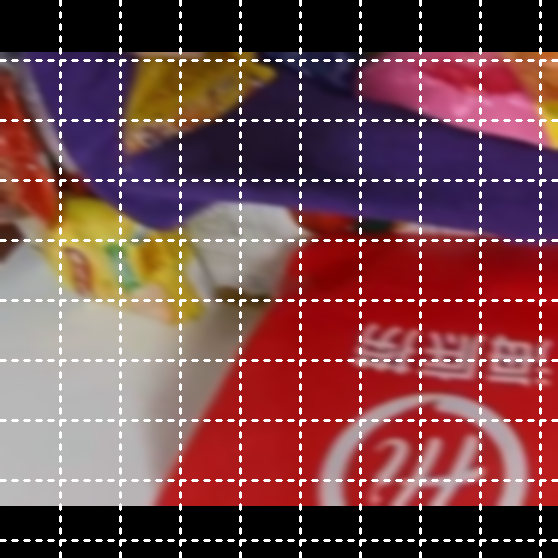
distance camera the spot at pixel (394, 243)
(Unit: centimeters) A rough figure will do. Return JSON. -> {"result_cm": 30}
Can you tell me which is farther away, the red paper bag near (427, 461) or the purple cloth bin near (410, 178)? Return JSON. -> {"result": "purple cloth bin"}
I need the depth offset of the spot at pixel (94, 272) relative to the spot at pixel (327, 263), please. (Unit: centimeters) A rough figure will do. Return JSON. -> {"result_cm": 11}
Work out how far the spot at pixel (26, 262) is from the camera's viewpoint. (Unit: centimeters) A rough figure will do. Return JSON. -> {"result_cm": 60}
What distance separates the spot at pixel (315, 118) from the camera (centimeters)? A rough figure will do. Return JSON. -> {"result_cm": 26}
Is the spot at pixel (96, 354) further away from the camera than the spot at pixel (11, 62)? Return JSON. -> {"result": true}
